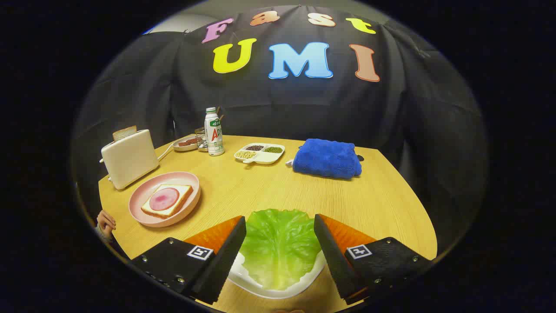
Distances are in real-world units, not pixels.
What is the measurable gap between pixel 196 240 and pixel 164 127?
41.41 inches

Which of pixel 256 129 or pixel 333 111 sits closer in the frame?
pixel 333 111

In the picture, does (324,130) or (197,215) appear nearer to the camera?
(197,215)

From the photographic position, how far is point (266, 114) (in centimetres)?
65.9

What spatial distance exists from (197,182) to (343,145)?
0.381 meters

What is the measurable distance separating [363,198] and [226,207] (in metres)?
0.280

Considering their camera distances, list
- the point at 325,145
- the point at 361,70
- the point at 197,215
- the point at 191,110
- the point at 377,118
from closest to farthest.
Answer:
the point at 197,215 < the point at 325,145 < the point at 361,70 < the point at 377,118 < the point at 191,110

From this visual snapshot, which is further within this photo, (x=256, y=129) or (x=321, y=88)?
(x=256, y=129)

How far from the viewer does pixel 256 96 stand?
62.4cm

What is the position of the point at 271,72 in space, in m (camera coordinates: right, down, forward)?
(-0.050, -0.484, 0.554)

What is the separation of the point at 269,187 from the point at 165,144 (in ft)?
2.270

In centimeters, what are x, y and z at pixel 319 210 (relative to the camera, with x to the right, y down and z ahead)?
(6.7, 10.7, 23.4)

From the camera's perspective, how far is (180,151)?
0.485m

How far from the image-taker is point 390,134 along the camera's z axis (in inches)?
21.65

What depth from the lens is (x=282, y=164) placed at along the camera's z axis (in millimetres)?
410

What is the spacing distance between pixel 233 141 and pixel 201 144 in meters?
0.163

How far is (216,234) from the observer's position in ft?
0.300

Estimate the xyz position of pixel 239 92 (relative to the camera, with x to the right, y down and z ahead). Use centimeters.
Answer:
(-22.1, -39.7, 62.5)

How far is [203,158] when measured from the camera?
1.430ft

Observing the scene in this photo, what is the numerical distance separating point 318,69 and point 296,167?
0.538 meters

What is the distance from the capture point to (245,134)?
2.392 ft

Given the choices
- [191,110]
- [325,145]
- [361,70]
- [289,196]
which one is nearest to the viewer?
[289,196]

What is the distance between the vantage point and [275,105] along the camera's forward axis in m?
0.632
